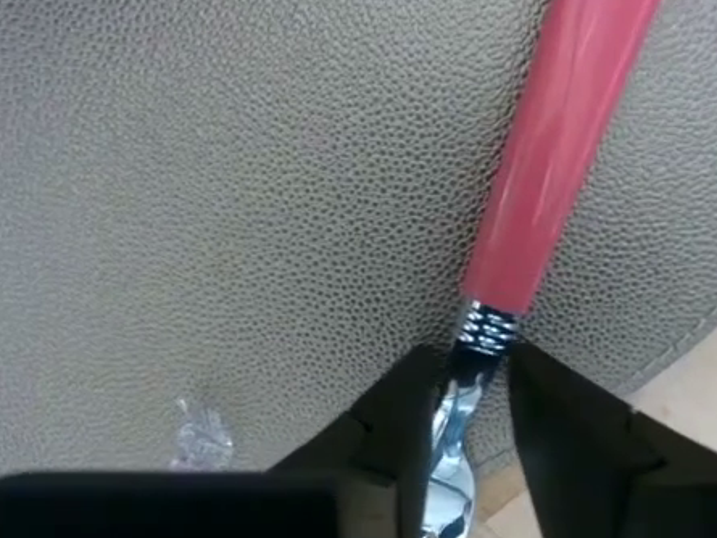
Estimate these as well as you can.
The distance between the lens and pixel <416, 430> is 6.9 centimetres.
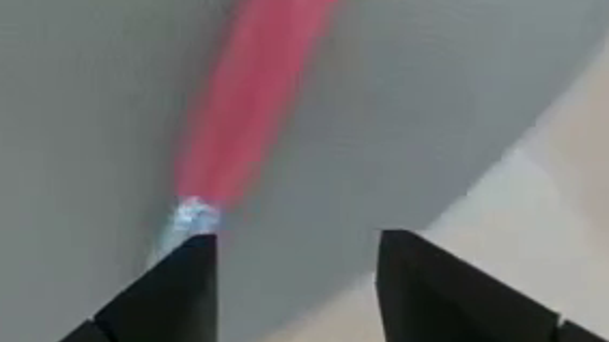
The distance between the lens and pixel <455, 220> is 15.7 centimetres.
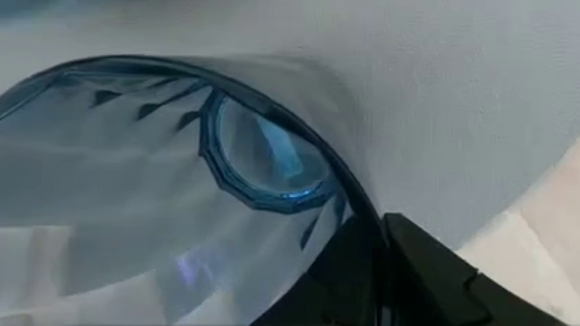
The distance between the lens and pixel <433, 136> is 18.4 centimetres.
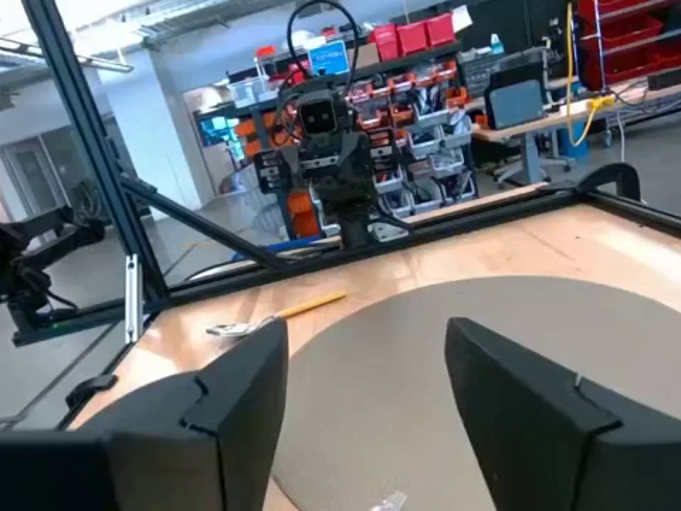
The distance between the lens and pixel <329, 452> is 35.7 centimetres.
